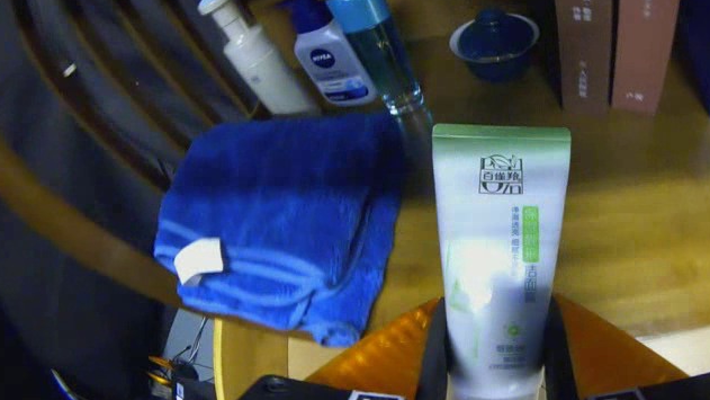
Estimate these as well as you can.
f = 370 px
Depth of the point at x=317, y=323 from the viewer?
22.1 cm
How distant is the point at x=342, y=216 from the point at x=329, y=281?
4.4 cm
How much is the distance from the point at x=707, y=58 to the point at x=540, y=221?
23.7 cm
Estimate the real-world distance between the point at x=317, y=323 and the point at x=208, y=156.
16.8 cm
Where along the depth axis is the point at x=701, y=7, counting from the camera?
13.7 cm
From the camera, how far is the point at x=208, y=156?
28.5 cm
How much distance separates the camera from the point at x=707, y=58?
15.4 cm
